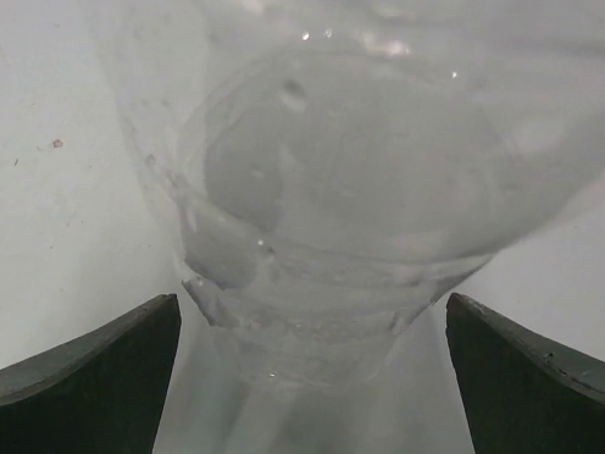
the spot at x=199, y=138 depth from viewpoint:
0.206 metres
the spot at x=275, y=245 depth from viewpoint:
0.187 metres
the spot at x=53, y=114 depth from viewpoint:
0.205 metres
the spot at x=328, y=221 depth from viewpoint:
0.195 metres
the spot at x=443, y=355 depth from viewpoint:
0.161 metres
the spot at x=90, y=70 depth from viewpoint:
0.216 metres
